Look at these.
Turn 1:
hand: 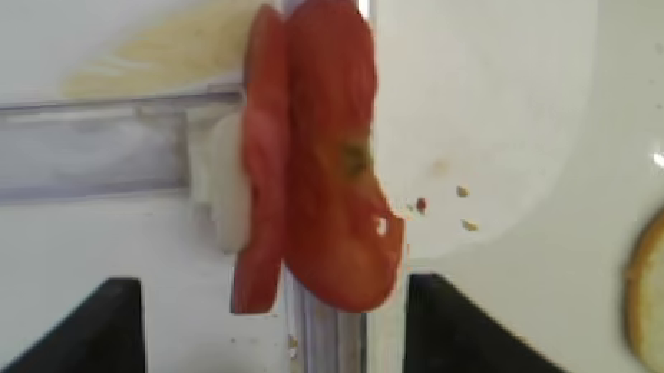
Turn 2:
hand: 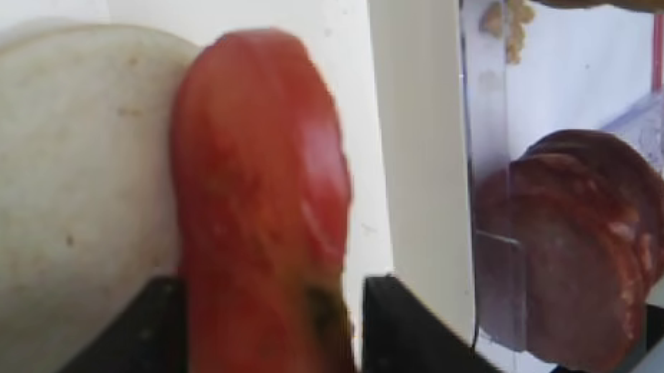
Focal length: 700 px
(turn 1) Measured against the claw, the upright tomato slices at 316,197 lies right.
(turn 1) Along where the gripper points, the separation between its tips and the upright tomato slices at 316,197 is 80 millimeters.
